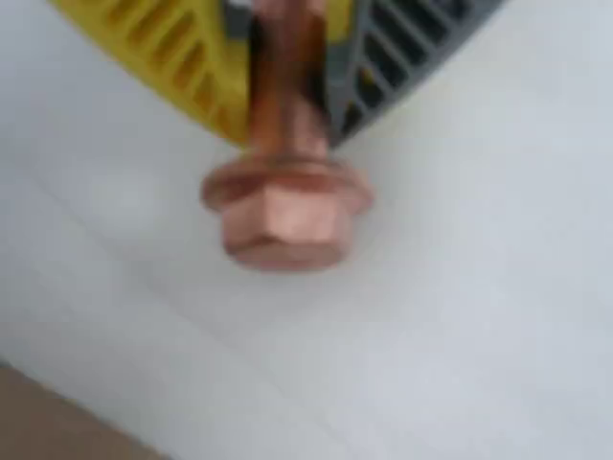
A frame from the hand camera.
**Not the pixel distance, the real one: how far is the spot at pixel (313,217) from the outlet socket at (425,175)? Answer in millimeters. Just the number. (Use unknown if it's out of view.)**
unknown

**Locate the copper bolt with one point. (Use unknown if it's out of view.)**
(284,206)

